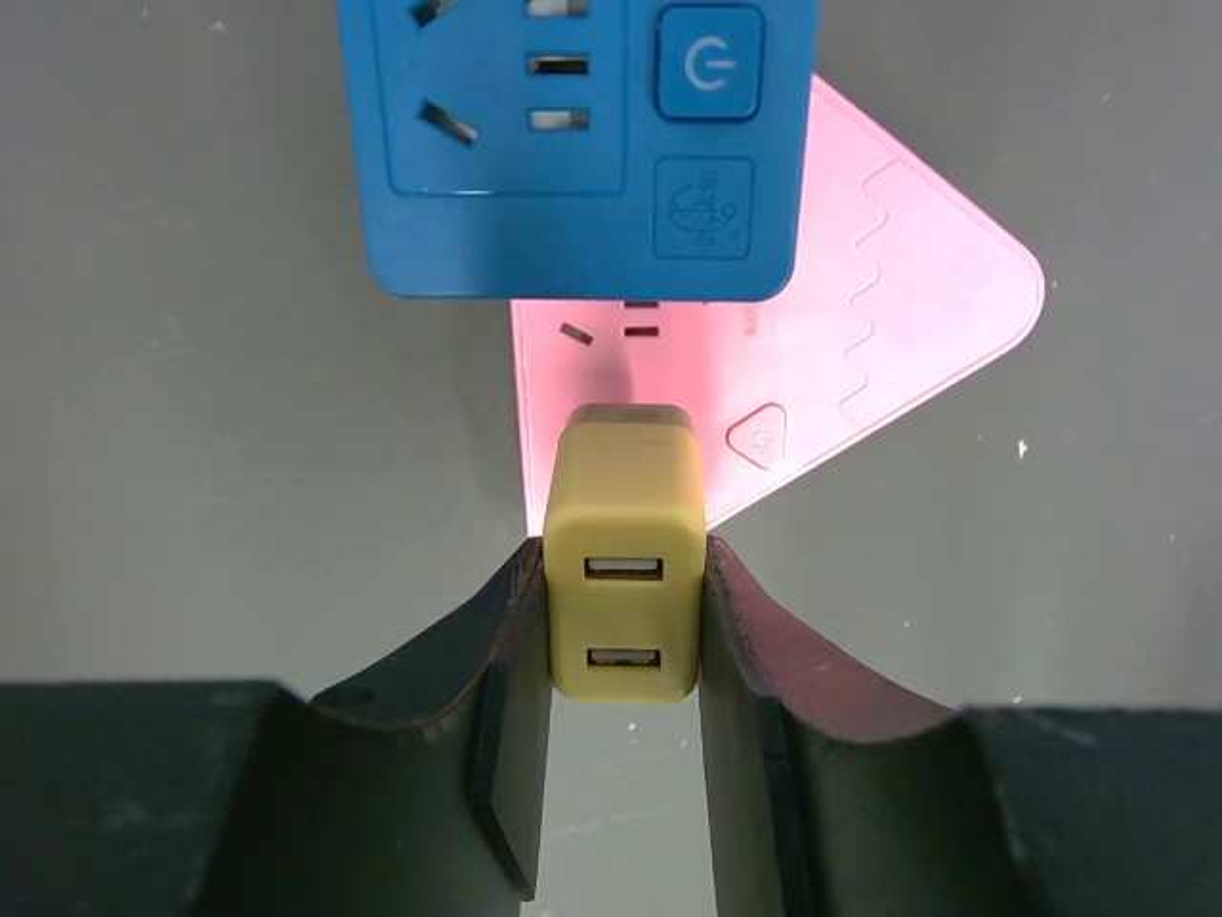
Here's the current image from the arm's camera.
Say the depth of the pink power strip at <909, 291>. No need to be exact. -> It's 16 cm away.
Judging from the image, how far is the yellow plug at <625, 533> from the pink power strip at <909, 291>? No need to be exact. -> Looks like 9 cm.
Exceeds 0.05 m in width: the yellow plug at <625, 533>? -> no
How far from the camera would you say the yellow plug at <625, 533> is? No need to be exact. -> Its depth is about 12 cm.
